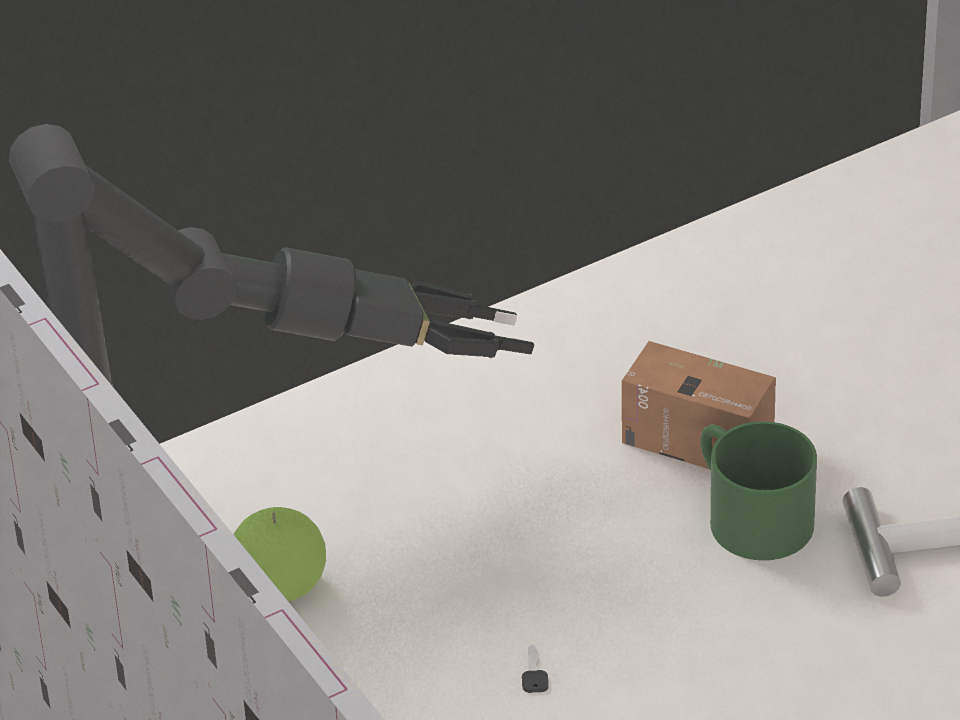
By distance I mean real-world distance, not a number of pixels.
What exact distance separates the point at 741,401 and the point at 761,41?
2.159 m

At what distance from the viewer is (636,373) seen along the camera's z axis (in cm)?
309.7

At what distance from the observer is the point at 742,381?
3085mm

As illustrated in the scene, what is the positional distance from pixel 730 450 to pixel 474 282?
173.6 centimetres

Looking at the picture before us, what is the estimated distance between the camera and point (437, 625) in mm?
2975

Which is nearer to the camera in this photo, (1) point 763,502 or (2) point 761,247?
(1) point 763,502

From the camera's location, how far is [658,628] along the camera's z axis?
2.963 metres

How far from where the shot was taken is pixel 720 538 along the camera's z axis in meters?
3.033

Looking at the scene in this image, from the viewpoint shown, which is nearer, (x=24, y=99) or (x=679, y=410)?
(x=679, y=410)

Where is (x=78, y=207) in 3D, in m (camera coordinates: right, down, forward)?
(-0.317, -0.120, 2.754)

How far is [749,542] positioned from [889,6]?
2336 millimetres

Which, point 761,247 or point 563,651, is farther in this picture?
point 761,247

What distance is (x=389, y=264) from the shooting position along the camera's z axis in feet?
15.714

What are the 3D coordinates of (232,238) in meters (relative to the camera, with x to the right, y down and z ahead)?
(-0.344, -0.169, 4.844)

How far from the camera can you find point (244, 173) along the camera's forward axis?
16.255ft

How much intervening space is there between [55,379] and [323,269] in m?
0.508

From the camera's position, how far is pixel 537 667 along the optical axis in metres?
2.929
